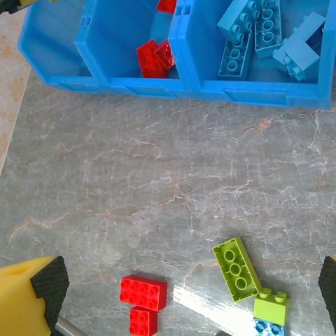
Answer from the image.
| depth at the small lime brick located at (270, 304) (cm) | 26.9 |
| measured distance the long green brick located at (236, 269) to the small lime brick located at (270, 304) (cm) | 5.2 |
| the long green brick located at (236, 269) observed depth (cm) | 30.9 |
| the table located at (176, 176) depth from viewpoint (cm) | 38.9 |
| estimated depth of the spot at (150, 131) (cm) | 42.6 |
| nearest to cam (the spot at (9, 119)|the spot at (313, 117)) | spot at (313, 117) |
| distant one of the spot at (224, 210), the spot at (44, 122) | spot at (44, 122) |
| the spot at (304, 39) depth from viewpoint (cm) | 28.6 |
